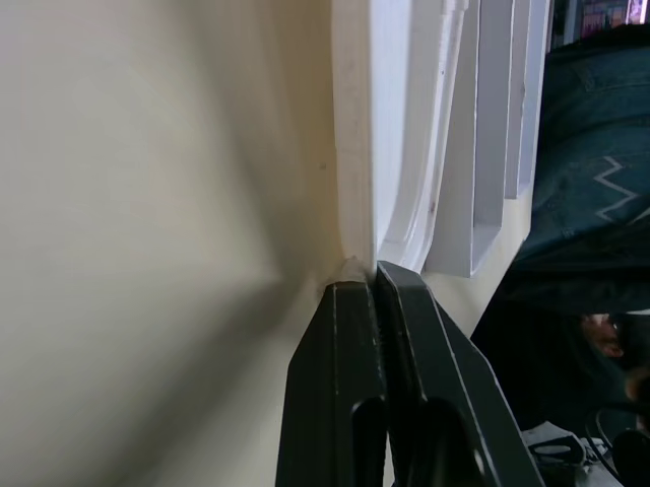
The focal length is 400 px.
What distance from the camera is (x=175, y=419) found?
7.5cm

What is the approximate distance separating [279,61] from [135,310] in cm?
5.4

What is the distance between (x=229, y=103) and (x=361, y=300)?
0.04 m

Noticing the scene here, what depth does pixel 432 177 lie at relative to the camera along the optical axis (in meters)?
0.15

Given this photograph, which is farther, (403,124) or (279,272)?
(403,124)

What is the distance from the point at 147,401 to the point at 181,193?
0.122 feet

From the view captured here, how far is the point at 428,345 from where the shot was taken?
0.209 feet

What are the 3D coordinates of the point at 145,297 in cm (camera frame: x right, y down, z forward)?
(-3.0, 0.9, 6.7)

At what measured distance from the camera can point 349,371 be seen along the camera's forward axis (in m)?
0.06

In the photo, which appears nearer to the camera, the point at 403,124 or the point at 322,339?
the point at 322,339

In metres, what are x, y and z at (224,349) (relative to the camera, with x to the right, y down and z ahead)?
(-0.021, 0.022, 0.083)

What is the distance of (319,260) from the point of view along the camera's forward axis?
98 mm

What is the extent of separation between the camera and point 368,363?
61mm

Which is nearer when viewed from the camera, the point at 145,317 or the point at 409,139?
the point at 145,317

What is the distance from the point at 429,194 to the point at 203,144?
0.332 feet

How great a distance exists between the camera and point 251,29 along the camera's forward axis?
0.08m

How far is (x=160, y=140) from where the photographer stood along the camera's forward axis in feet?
0.21

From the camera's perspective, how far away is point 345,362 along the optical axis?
0.06m

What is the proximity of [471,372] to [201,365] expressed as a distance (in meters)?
0.05

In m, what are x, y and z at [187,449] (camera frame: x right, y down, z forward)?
(-0.027, 0.040, 0.078)
